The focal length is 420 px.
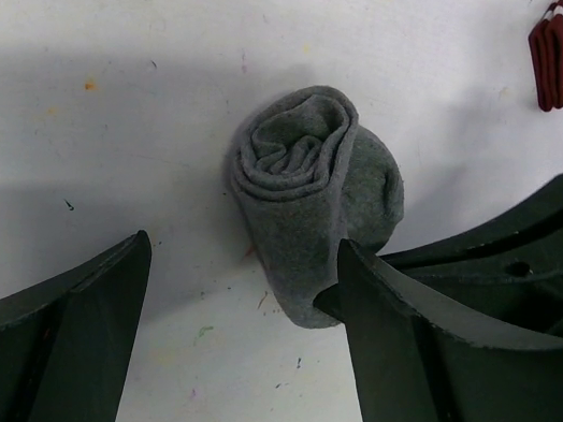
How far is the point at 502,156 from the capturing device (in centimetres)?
31.2

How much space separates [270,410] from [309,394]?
0.093 feet

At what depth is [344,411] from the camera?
26.6 cm

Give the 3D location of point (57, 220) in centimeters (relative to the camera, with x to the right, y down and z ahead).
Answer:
(-7.2, 0.3, 13.1)

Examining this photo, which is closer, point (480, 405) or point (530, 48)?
point (480, 405)

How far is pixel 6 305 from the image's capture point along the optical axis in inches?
3.24

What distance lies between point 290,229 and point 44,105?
0.300 feet

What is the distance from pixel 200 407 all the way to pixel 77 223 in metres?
0.105

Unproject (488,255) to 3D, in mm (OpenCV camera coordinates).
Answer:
(87, 18, 182)

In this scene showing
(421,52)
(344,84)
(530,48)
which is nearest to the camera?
(344,84)

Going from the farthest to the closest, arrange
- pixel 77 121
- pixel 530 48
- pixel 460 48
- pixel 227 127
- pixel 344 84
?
1. pixel 530 48
2. pixel 460 48
3. pixel 344 84
4. pixel 227 127
5. pixel 77 121

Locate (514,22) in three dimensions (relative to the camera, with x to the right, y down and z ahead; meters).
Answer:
(0.152, -0.123, 0.275)

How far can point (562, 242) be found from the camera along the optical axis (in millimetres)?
164

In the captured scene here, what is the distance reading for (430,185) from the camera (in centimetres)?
26.2

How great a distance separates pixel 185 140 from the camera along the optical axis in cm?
15.2

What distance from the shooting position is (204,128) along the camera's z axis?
0.156m

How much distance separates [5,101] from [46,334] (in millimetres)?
74

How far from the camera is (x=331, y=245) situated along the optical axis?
16.8 centimetres

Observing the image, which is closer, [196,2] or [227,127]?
[196,2]

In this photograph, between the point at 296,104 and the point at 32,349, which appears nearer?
the point at 32,349

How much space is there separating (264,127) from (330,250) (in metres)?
0.055

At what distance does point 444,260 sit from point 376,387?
0.095 meters

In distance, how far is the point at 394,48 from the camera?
210 mm
